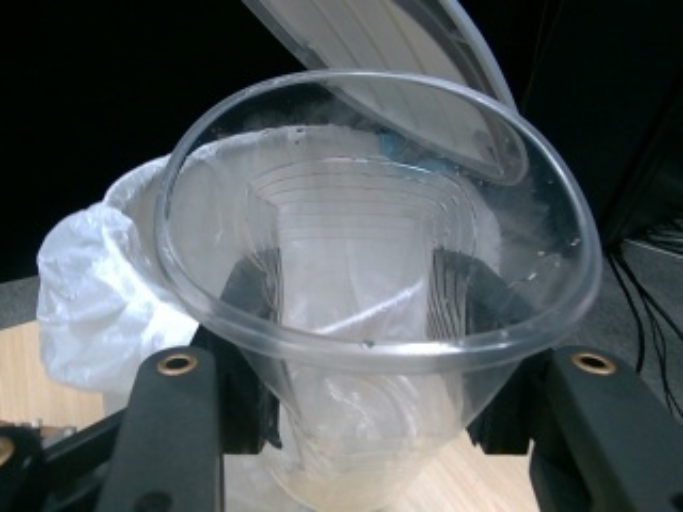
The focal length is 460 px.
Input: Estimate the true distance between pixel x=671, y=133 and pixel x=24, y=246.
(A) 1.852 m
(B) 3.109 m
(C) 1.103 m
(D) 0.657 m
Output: (A) 1.852 m
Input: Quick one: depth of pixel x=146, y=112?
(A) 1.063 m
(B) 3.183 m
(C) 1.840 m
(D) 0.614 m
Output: (A) 1.063 m
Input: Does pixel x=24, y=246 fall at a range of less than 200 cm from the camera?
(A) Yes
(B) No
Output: (A) Yes
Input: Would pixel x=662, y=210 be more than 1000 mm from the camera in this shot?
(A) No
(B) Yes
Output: (B) Yes
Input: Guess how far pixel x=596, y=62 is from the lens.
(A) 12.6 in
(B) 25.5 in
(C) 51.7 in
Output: (C) 51.7 in
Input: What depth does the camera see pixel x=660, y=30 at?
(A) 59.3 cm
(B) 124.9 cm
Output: (B) 124.9 cm
